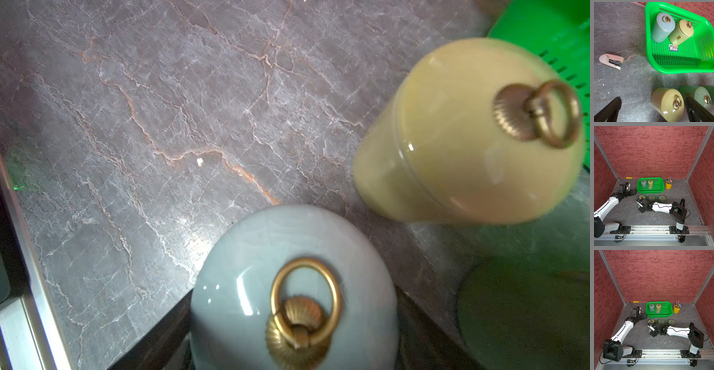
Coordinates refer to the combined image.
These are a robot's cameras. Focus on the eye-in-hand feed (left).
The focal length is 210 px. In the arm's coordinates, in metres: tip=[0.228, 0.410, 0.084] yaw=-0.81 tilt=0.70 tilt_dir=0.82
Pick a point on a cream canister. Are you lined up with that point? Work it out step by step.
Cream canister: pixel (462, 144)
Going straight down, the gripper lands at: (292, 299)
Gap right in the image ≈ 0.068 m
Gap up in the image ≈ 0.060 m
Image right, in the arm's axes = (cos(yaw), sin(yaw)) = (cos(-0.81), sin(-0.81)) = (0.689, -0.724)
Image up, in the arm's axes = (-sin(yaw), cos(yaw)) = (0.724, 0.689)
Move = gap right × image right + gap up × image up = 0.068 × (0.689, -0.724) + 0.060 × (0.724, 0.689) = (0.090, -0.008) m
Goal = tip + move = (0.228, 0.410) + (0.090, -0.008) = (0.318, 0.402) m
Distance to move = √(0.090² + (-0.008)²) = 0.090 m
Lined up (within 0.02 m)? 0.090 ≥ 0.02, so no
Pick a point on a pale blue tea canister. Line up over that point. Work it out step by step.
Pale blue tea canister: pixel (287, 287)
Going straight down, the gripper lands at: (292, 299)
Gap right in the image ≈ 0.000 m
Gap up in the image ≈ 0.011 m
Image right, in the arm's axes = (cos(yaw), sin(yaw)) = (cos(-0.81), sin(-0.81)) = (0.689, -0.724)
Image up, in the arm's axes = (-sin(yaw), cos(yaw)) = (0.724, 0.689)
Move = gap right × image right + gap up × image up = 0.000 × (0.689, -0.724) + 0.011 × (0.724, 0.689) = (0.008, 0.008) m
Goal = tip + move = (0.228, 0.410) + (0.008, 0.008) = (0.236, 0.418) m
Distance to move = √(0.008² + 0.008²) = 0.011 m
Lined up before the move (within 0.02 m)? 0.011 < 0.02, so yes
